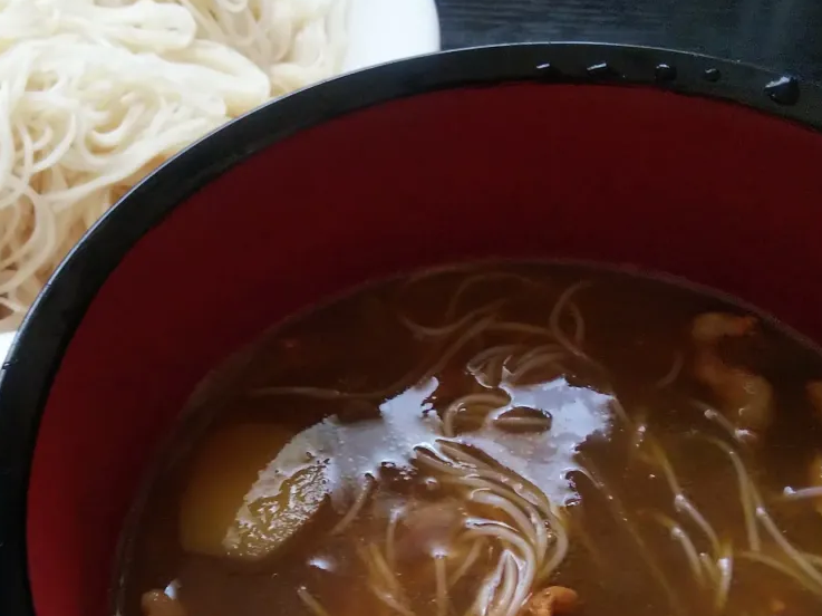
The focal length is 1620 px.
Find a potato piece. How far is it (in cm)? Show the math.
Location: (251, 491)
Edge pixels: (182, 545), (315, 442)
Span in the image = √((315 - 182)² + (545 - 442)²) = 168 px
Actual span ≈ 2.6 cm
Depth = focal length × actual span / span in the image = 1620 × 2.6 / 168 = 25.1 cm
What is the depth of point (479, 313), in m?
0.28
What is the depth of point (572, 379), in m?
0.27
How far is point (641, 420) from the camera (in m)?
0.26
